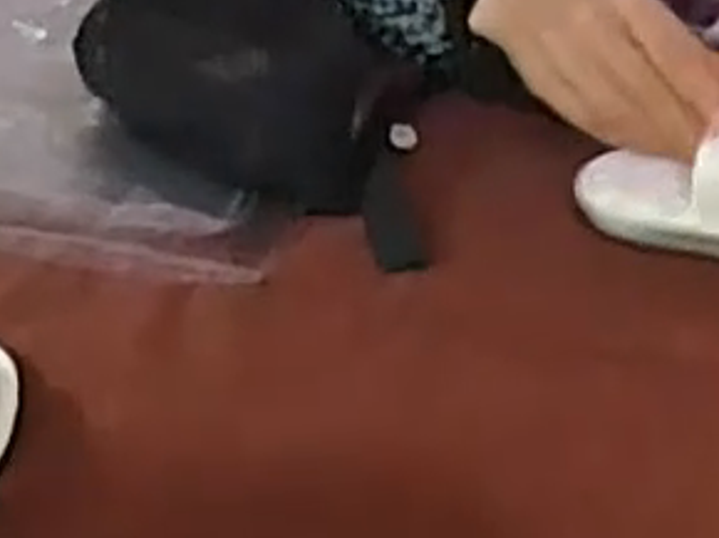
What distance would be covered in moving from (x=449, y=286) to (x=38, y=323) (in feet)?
0.61

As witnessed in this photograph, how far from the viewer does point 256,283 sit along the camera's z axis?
2.353 feet

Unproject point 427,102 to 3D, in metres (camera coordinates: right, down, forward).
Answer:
(0.039, -0.096, 0.921)

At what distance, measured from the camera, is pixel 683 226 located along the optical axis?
74.3 cm

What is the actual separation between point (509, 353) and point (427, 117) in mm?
252

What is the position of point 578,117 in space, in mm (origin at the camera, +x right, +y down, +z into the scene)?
(108, -75, 791)

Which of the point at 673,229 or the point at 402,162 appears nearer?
the point at 673,229

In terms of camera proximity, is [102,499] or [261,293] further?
[261,293]

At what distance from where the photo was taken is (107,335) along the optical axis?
2.207 feet

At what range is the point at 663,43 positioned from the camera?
78.8 centimetres

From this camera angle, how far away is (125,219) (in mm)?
753

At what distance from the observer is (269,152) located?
79.8 cm

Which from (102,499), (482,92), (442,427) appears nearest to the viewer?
(102,499)

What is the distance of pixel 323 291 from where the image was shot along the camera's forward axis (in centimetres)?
71.9

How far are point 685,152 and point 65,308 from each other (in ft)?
0.96

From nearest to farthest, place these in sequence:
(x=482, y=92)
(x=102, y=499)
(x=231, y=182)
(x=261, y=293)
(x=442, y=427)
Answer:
(x=102, y=499) < (x=442, y=427) < (x=261, y=293) < (x=231, y=182) < (x=482, y=92)

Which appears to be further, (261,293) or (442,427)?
(261,293)

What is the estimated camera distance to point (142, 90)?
2.778 feet

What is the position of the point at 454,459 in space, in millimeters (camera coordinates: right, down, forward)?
(37, 74, 623)

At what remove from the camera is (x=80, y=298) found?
69.6 centimetres

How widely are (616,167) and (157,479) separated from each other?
0.29 m

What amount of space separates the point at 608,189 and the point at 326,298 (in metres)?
0.15

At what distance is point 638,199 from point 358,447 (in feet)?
0.69
